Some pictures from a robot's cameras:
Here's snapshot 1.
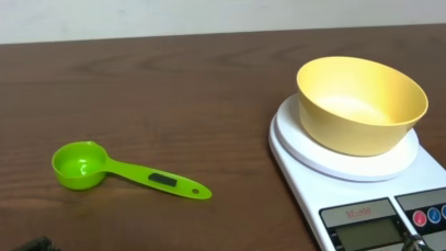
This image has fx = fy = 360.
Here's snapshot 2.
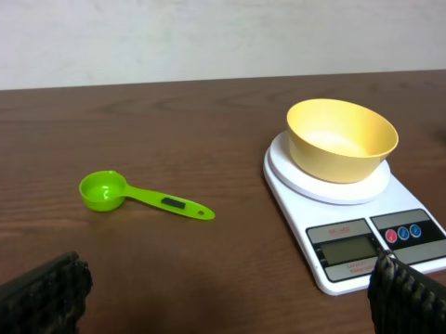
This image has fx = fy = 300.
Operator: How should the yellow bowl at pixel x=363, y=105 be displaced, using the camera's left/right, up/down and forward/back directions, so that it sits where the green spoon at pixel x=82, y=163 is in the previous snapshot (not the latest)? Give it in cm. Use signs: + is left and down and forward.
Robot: [+27.6, +5.8, -5.2]
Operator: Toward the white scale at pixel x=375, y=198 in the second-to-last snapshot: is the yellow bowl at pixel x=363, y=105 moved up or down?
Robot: down
